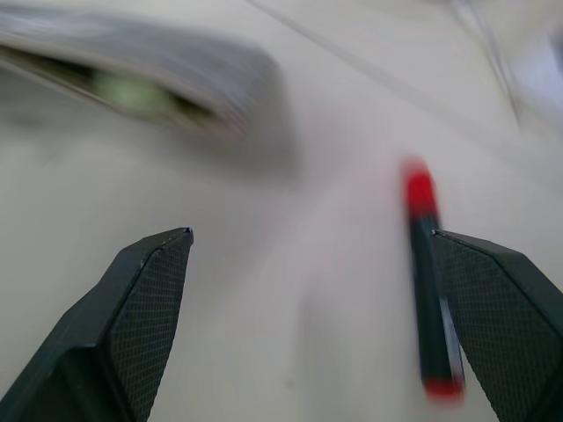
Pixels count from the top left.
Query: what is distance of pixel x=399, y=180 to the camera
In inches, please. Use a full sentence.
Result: The distance from the camera to pixel x=399, y=180 is 8.6 in.
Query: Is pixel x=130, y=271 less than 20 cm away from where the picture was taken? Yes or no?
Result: Yes.
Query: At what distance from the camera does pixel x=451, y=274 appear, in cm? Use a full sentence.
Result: The range from the camera to pixel x=451, y=274 is 9.0 cm.
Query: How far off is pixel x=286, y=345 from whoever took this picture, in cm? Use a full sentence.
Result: The camera is separated from pixel x=286, y=345 by 16.4 cm.
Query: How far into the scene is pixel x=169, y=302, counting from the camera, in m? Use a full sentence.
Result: From where the picture was taken, pixel x=169, y=302 is about 0.082 m away.
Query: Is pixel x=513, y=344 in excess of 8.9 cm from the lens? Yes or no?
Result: No.
